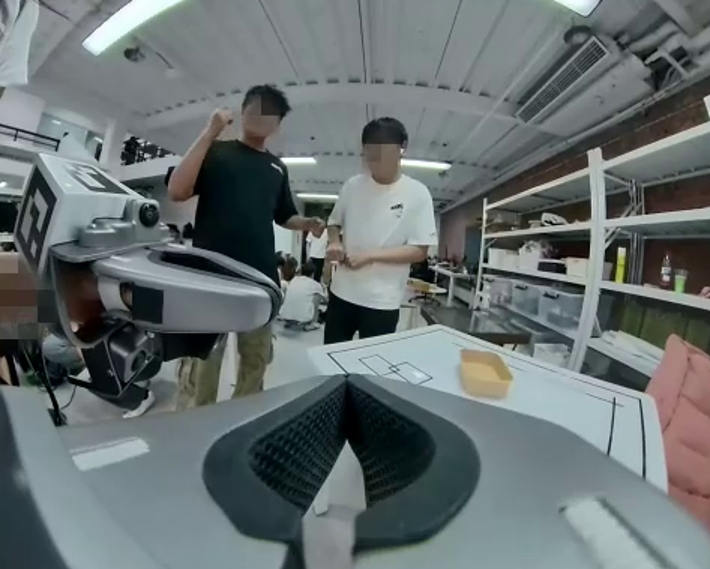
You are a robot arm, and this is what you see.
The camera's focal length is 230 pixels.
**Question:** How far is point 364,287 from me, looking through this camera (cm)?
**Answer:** 107.1 cm

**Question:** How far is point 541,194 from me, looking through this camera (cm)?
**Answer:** 201.9 cm

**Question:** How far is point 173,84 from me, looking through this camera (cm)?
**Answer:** 164.6 cm

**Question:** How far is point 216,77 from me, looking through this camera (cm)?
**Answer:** 168.7 cm

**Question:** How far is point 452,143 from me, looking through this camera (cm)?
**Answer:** 309.3 cm

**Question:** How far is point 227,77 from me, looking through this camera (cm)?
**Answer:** 172.5 cm

